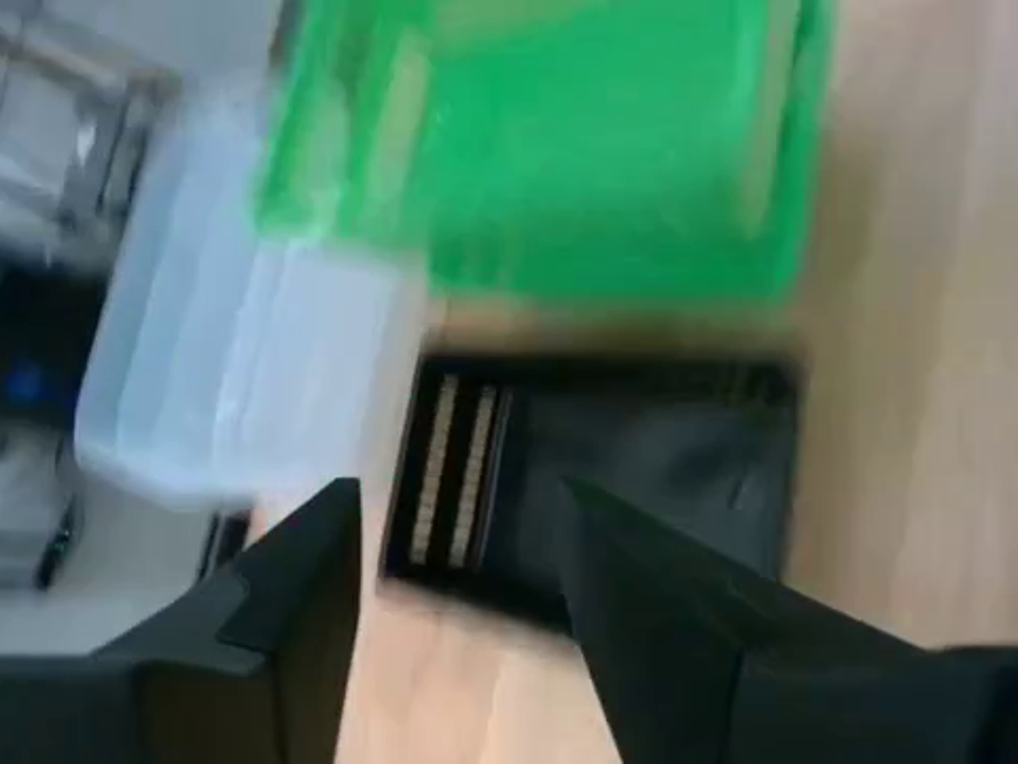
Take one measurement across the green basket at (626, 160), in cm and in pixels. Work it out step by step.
Physical size: about 17.4 cm
Edge pixels: (270, 152), (815, 152)
Apparent size = 815 - 270 = 545 px
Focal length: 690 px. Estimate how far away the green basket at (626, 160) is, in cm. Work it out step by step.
Depth = focal length * physical size / apparent size = 690 * 17.4 / 545 = 22.0 cm
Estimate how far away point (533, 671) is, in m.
0.302
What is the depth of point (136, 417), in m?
0.385
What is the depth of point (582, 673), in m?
0.288
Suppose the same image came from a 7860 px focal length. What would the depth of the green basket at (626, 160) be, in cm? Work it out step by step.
Depth = focal length * physical size / apparent size = 7860 * 17.4 / 545 = 250.9 cm
